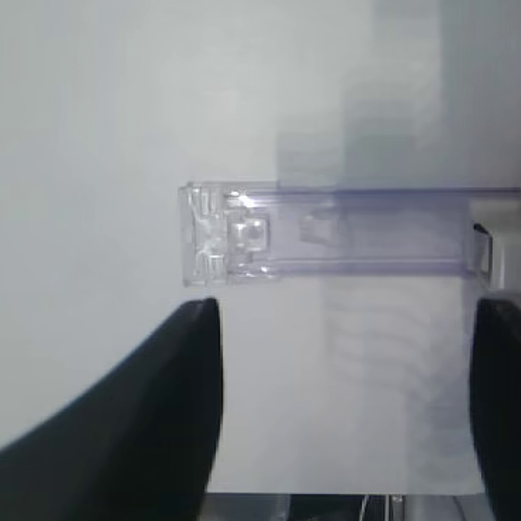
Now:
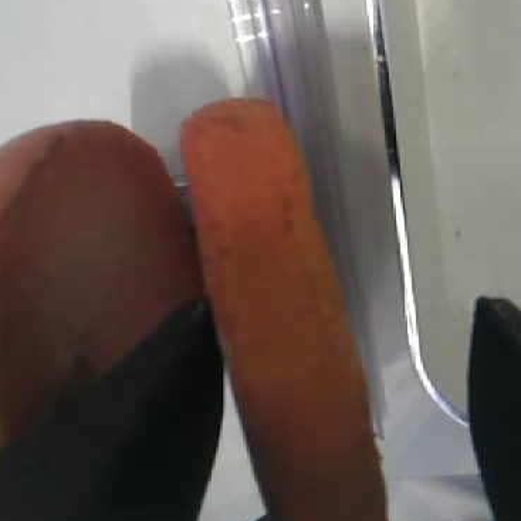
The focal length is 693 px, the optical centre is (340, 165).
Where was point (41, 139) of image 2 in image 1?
out of view
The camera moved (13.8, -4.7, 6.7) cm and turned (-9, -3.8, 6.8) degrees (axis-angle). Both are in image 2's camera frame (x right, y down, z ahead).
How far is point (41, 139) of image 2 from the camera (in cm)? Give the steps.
Match in image 1: out of view, so can't triangulate
Depth by eye: about 12.2 cm
